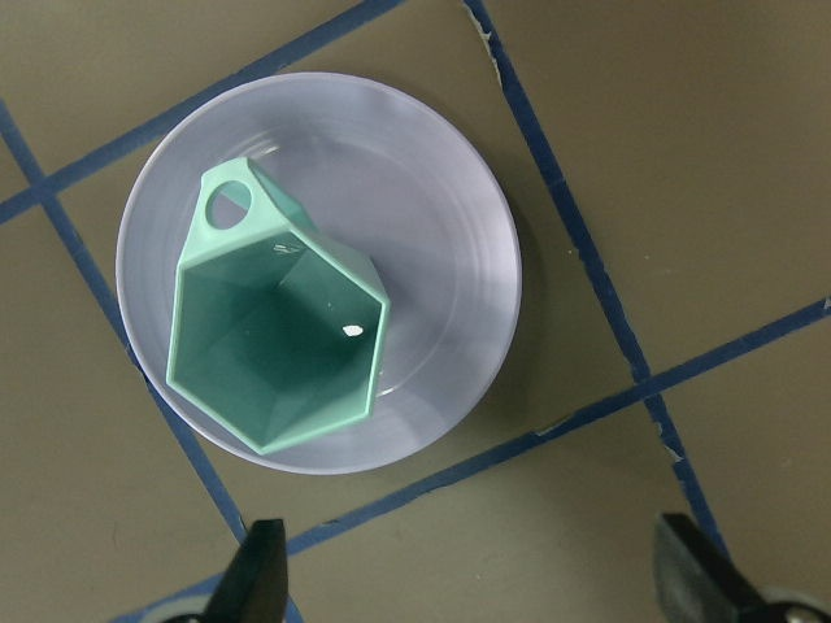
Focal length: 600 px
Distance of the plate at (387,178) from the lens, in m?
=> 0.307 meters
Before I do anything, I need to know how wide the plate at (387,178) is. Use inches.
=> 7.8 inches
